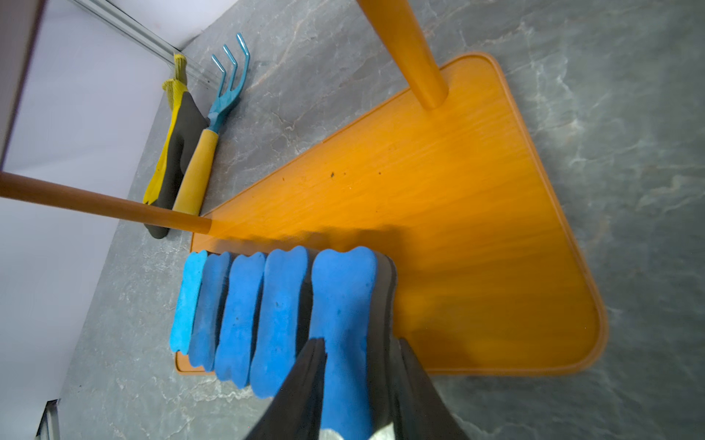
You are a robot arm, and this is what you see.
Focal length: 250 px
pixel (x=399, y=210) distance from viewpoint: 132 millimetres
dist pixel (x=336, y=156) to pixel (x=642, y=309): 154 millimetres
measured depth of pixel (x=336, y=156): 171 millimetres
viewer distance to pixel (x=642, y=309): 79 millimetres
